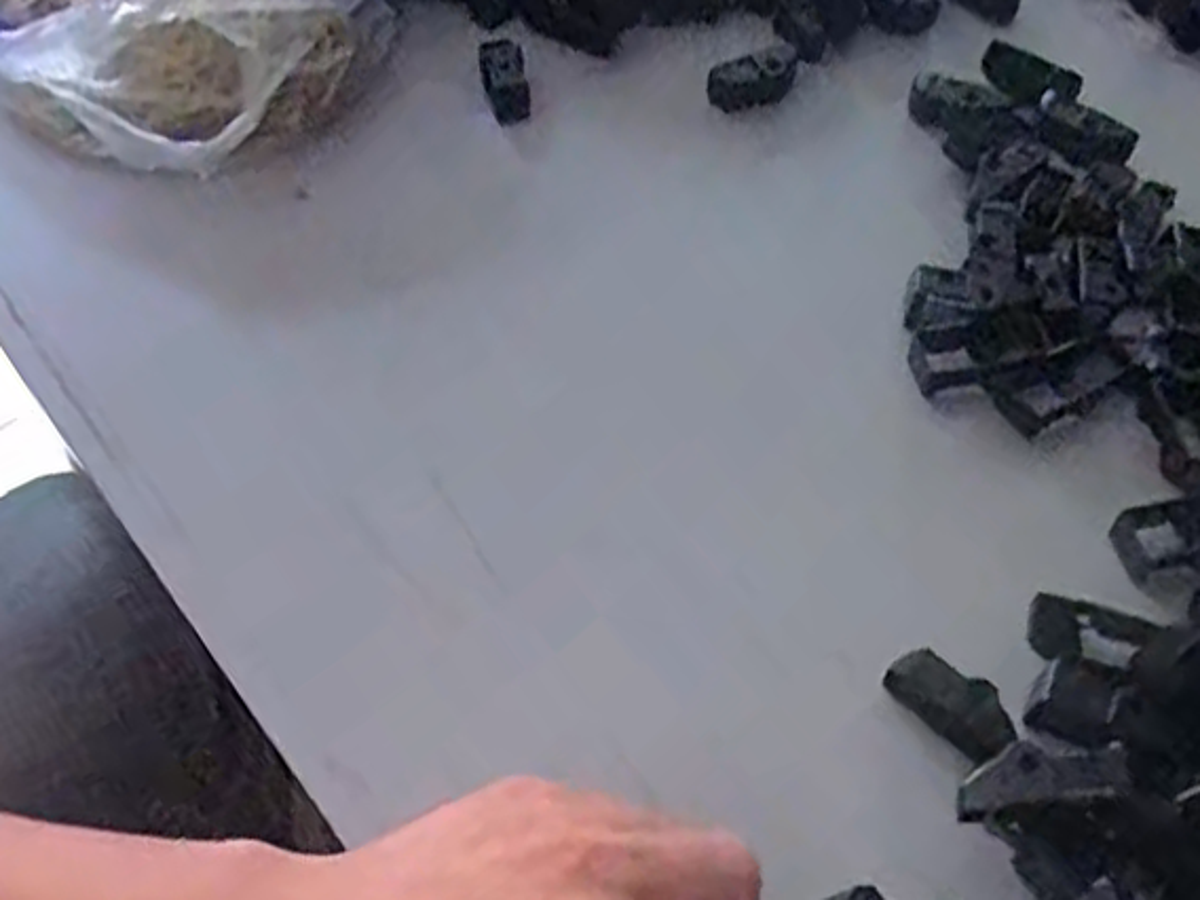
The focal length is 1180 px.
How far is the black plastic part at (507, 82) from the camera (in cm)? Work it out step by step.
Endpoints: (496, 39), (513, 124)
Physical span ≈ 4.0 cm
Apparent span = √((513 − 496)² + (124 − 39)²) = 87 px
Distance from the camera = focal length × physical span ÷ apparent span = 1180 × 4.0 ÷ 87 = 54.3 cm
